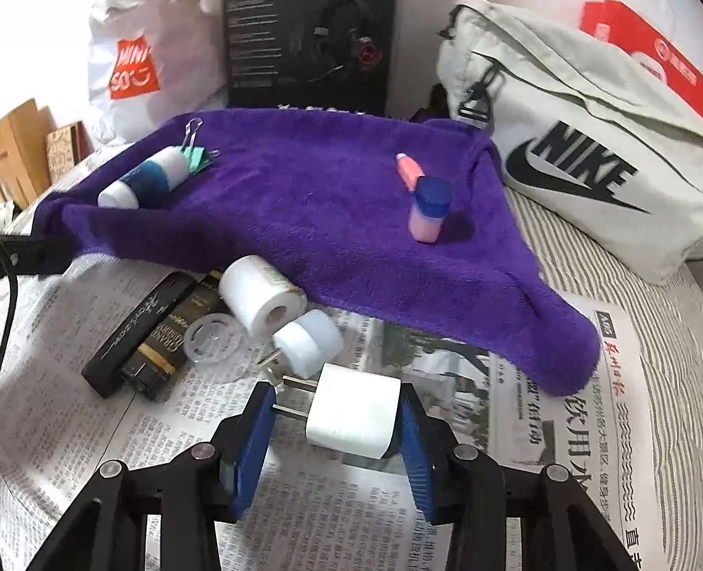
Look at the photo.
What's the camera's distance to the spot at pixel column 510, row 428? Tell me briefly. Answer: The camera is 11.9 cm from the spot at pixel column 510, row 428.
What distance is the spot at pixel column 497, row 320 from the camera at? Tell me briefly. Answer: Somewhere near 13.4 cm.
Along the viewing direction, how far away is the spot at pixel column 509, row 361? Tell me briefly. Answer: I'd say 14.2 cm.
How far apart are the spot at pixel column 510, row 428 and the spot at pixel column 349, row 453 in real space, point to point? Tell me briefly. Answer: 7.4 cm
